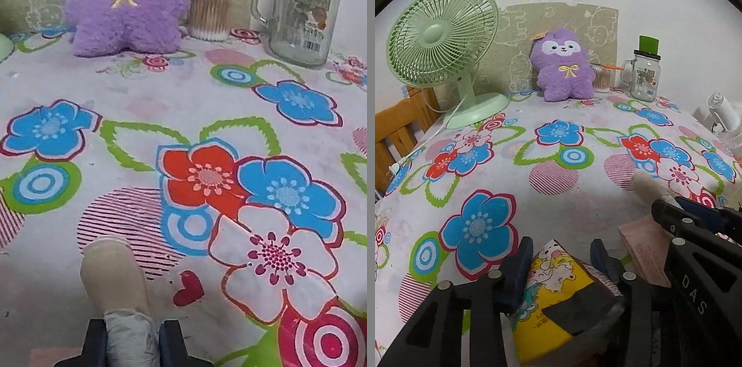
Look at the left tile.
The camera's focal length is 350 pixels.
### Is the spot at pixel <137, 128> at a shallower depth than the spot at pixel <66, 338>? Yes or no?
no

### Guess how far the spot at pixel <241, 87> is from the lens. Answer in centimetres.
32.1 cm

### camera to the spot at pixel <210, 61> distance pls
Answer in centimetres.
36.4 cm

### dist the spot at pixel <210, 61> to the spot at pixel <326, 293>, in centimetres?
27.7 cm

### The spot at pixel <79, 55> vs the spot at pixel <191, 106>: is the first one farther from the camera? Yes or no?
yes

### Find the distance between the spot at pixel <79, 55> and the spot at pixel <241, 87>. Answer in centimetres.
17.6 cm

### Depth estimate for the spot at pixel <326, 293>, please. Answer in centimetres.
15.9 cm

